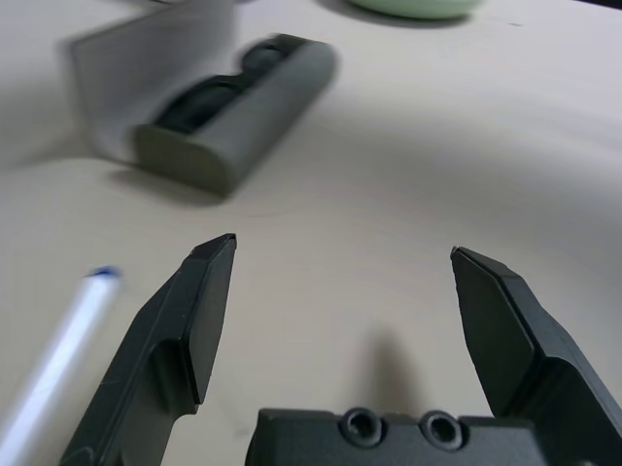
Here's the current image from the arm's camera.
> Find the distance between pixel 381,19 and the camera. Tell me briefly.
Looks like 41.3 cm.
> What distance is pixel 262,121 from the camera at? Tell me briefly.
Roughly 20.6 cm from the viewpoint.
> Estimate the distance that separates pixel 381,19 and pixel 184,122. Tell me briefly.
Looks like 31.4 cm.
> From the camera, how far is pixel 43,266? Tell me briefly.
Approximately 15.4 cm.
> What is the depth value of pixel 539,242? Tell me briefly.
The camera is 18.6 cm from pixel 539,242.
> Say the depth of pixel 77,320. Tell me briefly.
About 13.3 cm.
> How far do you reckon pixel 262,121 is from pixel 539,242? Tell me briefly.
Close to 15.3 cm.
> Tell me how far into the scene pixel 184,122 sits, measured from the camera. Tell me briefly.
The depth is 19.5 cm.
